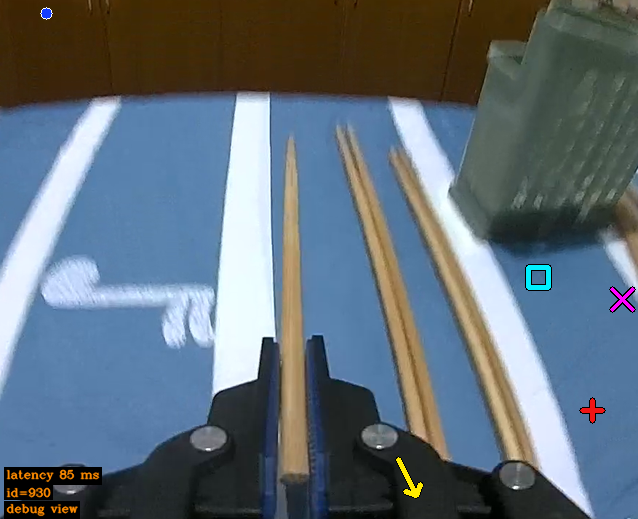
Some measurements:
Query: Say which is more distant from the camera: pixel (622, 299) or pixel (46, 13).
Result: pixel (46, 13)
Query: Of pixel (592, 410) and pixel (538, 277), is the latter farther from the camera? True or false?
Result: true
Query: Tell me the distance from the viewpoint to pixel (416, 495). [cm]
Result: 6.0 cm
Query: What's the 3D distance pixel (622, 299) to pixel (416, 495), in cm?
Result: 25.2 cm
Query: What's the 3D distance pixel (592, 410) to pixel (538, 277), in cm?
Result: 8.8 cm
